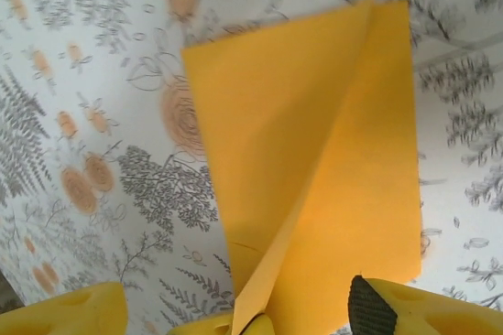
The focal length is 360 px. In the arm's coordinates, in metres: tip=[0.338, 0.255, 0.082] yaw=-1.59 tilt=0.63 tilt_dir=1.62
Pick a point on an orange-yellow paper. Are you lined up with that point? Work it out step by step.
Orange-yellow paper: at (304, 101)
Where the gripper would land if lowered vertically: (338, 184)
Error right in the image ≈ -0.018 m
Error up in the image ≈ 0.031 m
Image right, in the arm's axes = (cos(yaw), sin(yaw)) = (cos(-1.59), sin(-1.59)) = (-0.019, -1.000)
Image up, in the arm's axes = (-sin(yaw), cos(yaw)) = (1.000, -0.019)
Move = error right · image right + error up · image up = -0.018 · (-0.019, -1.000) + 0.031 · (1.000, -0.019) = (0.031, 0.017) m
Goal = tip + move = (0.338, 0.255) + (0.031, 0.017) = (0.369, 0.272) m
Distance to move = √(0.031² + 0.017²) = 0.035 m
Lined up (within 0.02 m)? 0.035 ≥ 0.02, so no
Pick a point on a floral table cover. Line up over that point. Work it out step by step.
Floral table cover: at (72, 162)
Where the gripper would land if lowered vertically: (338, 184)
Error right in the image ≈ -0.194 m
Error up in the image ≈ -0.046 m (measured in the arm's xy plane; from this camera angle, the point appears above the landing spot)
Image right, in the arm's axes = (cos(yaw), sin(yaw)) = (cos(-1.59), sin(-1.59)) = (-0.019, -1.000)
Image up, in the arm's axes = (-sin(yaw), cos(yaw)) = (1.000, -0.019)
Move = error right · image right + error up · image up = -0.194 · (-0.019, -1.000) + (-0.046) · (1.000, -0.019) = (-0.042, 0.195) m
Goal = tip + move = (0.338, 0.255) + (-0.042, 0.195) = (0.296, 0.450) m
Distance to move = √((-0.042)² + 0.195²) = 0.199 m
Lined up already (within 0.02 m)? 0.199 ≥ 0.02, so no
